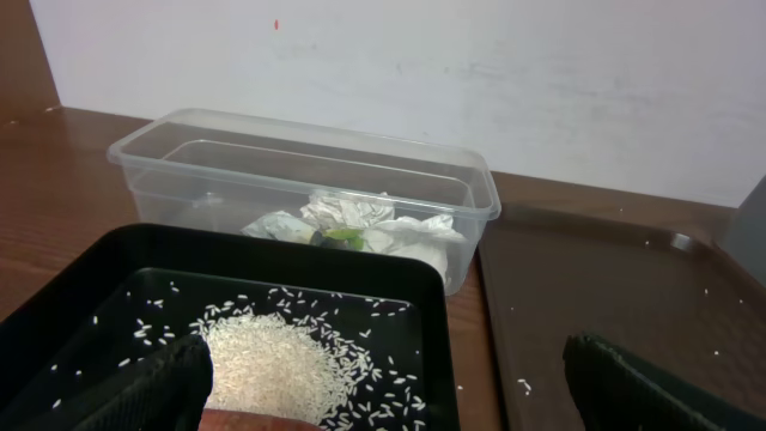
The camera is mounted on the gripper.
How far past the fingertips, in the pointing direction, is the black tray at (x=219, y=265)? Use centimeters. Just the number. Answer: 21.2
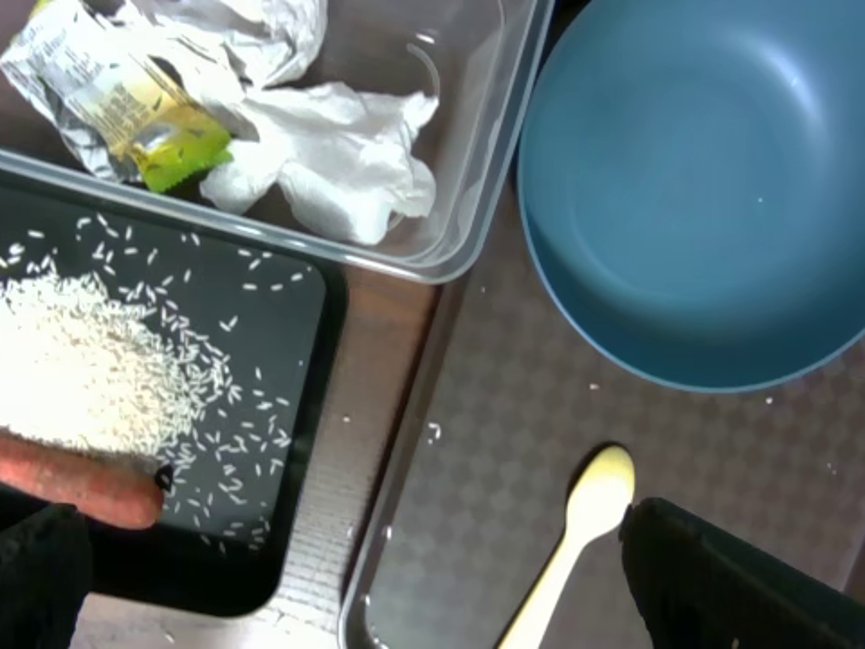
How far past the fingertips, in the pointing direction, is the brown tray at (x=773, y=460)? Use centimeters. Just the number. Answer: 19.3
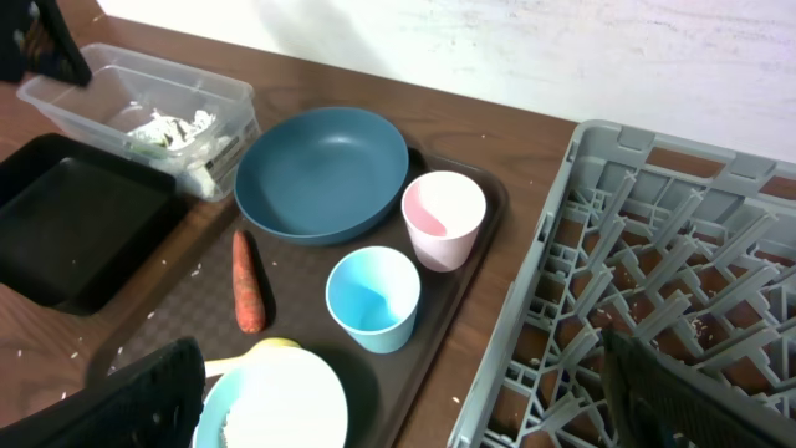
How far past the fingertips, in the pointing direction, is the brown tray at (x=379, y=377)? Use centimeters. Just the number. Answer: 20.0
